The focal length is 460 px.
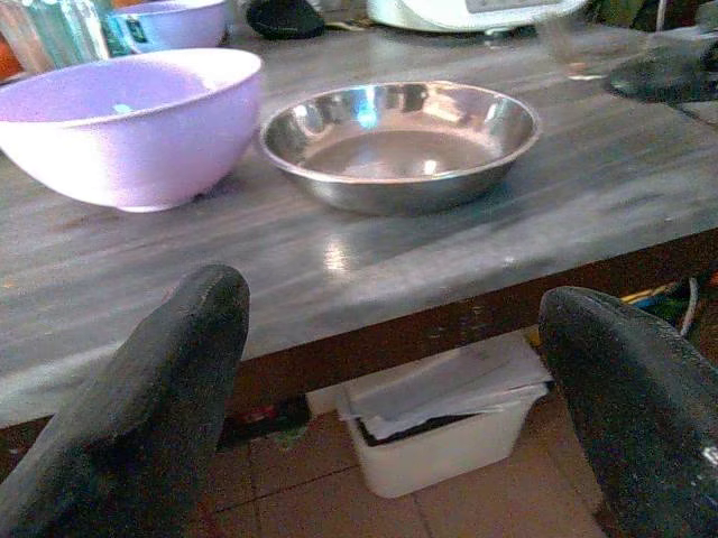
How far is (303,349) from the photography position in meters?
0.189

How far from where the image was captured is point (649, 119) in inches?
12.27

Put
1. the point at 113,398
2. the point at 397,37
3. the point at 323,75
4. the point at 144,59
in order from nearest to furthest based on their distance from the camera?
the point at 113,398 → the point at 144,59 → the point at 323,75 → the point at 397,37

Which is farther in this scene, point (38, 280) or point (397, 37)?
point (397, 37)

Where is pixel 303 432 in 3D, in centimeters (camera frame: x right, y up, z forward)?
(-12.8, -35.2, 96.3)

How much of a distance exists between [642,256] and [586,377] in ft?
0.569

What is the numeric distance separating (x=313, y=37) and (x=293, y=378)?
0.587 m

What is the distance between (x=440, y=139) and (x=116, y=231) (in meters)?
0.198

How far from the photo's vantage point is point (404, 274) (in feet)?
0.652

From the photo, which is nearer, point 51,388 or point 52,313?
point 51,388

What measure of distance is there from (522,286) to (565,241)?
0.029 m

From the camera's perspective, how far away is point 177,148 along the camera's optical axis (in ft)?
0.706

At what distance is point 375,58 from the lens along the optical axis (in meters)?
0.521

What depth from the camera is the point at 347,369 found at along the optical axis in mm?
209

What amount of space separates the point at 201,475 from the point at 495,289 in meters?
0.157

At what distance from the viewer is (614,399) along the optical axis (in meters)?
0.074

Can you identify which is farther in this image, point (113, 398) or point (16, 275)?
point (16, 275)

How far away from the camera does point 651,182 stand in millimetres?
243

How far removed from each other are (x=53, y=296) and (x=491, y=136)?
0.817ft

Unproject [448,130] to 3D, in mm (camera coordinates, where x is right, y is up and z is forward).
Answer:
(55, 89, 294)

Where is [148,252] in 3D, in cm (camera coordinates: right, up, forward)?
(-10.7, 0.7, 22.5)

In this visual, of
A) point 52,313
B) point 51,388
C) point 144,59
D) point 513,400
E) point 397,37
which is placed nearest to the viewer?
point 51,388

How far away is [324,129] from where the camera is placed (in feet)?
0.948
